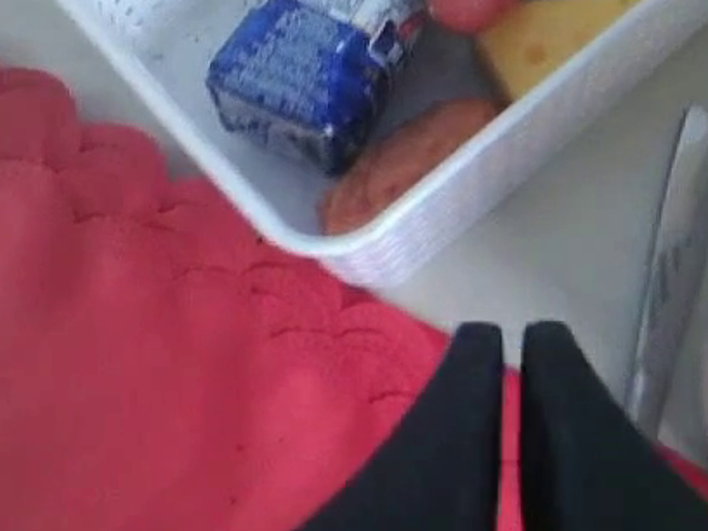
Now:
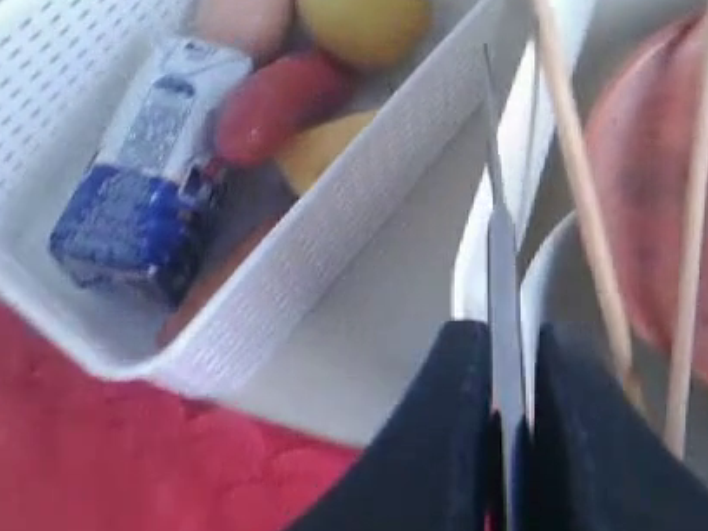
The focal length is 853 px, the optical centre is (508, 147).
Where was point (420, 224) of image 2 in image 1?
[629, 142]
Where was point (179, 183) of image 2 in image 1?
[370, 35]
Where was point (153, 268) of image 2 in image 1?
[331, 128]
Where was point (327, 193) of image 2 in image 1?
[574, 78]
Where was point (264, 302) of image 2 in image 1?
[461, 200]
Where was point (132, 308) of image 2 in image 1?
[284, 171]
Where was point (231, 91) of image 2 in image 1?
out of view
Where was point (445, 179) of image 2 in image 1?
[664, 93]
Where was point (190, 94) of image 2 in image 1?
out of view
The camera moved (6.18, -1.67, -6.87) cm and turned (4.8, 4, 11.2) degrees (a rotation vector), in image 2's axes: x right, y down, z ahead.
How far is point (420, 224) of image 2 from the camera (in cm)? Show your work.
Same point in image 1: (629, 142)
Lens distortion: small
Without the rotation = (629, 142) rotated by (-4.8, -4, -11.2) degrees = (573, 195)
Parallax in x = 573 − 420 = 153 px
Pixels from centre = 573 − 508 = 65 px
Depth = (focal length × move right − pixels from centre × move ahead) ÷ parallax = (853 × 6.18 − 65 × (-6.87)) ÷ 153 = (5271.54 − (-446.55)) ÷ 153 = 5718.09 ÷ 153 = 37.4 cm
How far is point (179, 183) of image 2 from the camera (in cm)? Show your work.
Same point in image 1: (370, 35)
Lens distortion: small
Without the rotation = (370, 35) rotated by (-4.8, -4, -11.2) degrees = (297, 140)
Parallax in x = 297 − 179 = 118 px
Pixels from centre = 297 − 508 = -211 px
Depth = (focal length × move right − pixels from centre × move ahead) ÷ parallax = (853 × 6.18 − (-211) × (-6.87)) ÷ 118 = (5271.54 − 1449.57) ÷ 118 = 3821.97 ÷ 118 = 32.4 cm
